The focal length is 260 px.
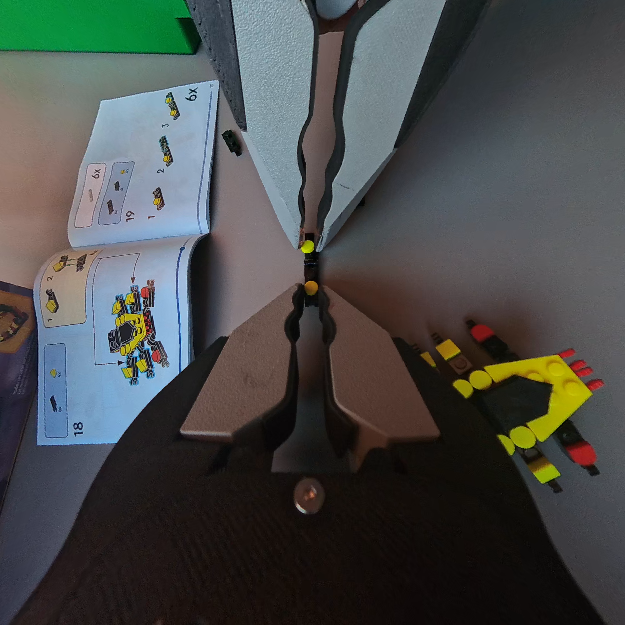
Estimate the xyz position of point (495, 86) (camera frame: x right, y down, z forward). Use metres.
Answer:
(0.120, -0.147, 0.171)

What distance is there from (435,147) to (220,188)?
0.471ft

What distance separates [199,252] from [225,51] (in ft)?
0.358

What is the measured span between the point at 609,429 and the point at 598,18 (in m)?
0.257

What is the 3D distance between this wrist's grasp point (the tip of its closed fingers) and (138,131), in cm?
19.1

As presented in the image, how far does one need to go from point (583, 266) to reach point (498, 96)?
121mm

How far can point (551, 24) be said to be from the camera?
0.578 ft

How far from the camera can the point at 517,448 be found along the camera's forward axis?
0.111 meters

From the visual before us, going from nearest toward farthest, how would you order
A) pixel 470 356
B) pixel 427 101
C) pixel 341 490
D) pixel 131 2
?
1. pixel 341 490
2. pixel 427 101
3. pixel 470 356
4. pixel 131 2

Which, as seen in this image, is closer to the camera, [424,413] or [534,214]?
[424,413]

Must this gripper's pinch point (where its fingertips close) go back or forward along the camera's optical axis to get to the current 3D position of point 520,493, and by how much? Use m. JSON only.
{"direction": "back", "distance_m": 0.099}

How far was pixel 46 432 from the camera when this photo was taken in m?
0.154

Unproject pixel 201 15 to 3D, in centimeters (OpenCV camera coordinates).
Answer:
(-3.3, -8.9, 7.8)

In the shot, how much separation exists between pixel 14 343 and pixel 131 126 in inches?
6.89

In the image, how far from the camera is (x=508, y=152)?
0.159 meters

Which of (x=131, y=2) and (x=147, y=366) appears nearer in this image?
(x=147, y=366)

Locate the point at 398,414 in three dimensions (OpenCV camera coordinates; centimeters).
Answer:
(2.3, 2.7, 6.9)

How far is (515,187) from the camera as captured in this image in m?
0.154

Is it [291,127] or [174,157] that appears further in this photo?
[174,157]

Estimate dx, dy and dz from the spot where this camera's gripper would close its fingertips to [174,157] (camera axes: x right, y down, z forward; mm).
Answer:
(-100, -98, 38)

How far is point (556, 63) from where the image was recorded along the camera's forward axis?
169 millimetres

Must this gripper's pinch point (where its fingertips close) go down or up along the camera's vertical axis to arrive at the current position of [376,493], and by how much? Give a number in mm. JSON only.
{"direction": "down", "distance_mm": 50}

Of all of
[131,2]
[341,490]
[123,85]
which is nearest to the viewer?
[341,490]

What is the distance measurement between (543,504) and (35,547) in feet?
0.847

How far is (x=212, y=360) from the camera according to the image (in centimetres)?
8.5

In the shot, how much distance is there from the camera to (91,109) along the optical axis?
21.7 centimetres

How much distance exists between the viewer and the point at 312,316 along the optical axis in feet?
0.500
